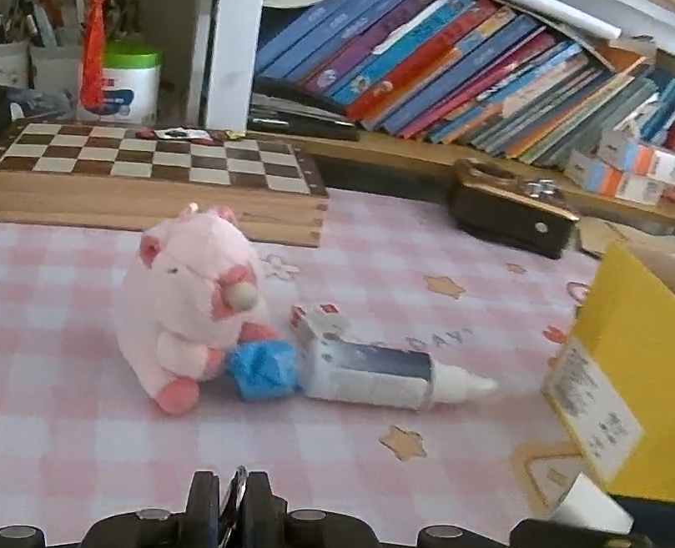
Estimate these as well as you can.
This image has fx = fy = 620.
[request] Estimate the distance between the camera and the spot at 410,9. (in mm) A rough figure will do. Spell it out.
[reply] six hundred fifty-seven millimetres
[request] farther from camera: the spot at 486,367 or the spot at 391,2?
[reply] the spot at 391,2
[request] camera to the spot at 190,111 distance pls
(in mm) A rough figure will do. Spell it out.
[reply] six hundred thirty-four millimetres
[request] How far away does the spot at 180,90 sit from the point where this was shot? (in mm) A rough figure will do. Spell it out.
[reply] seven hundred seventeen millimetres
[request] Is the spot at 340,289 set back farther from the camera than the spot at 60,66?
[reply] no
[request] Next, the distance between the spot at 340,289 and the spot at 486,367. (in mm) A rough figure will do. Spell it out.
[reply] one hundred twenty-two millimetres
